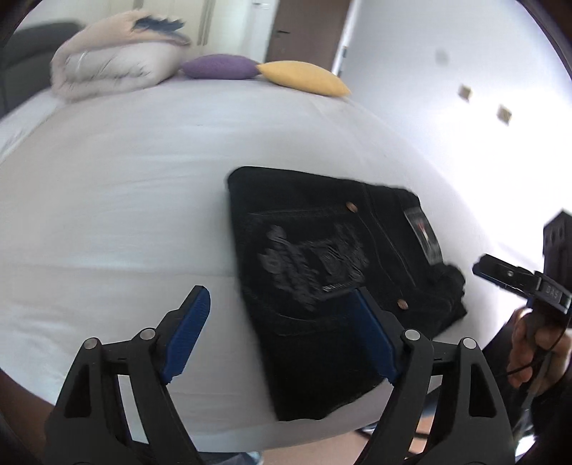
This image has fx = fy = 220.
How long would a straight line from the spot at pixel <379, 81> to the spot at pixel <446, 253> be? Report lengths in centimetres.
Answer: My estimate is 229.0 centimetres.
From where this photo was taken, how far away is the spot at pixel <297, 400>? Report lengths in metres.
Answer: Estimated at 0.113 metres.
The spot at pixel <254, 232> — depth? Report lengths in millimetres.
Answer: Its depth is about 191 millimetres.
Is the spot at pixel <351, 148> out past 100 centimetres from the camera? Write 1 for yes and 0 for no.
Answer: 0
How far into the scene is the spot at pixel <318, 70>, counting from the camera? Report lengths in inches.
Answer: Roughly 32.6 inches from the viewpoint.
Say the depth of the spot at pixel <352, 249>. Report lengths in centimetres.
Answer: I'd say 20.1 centimetres.
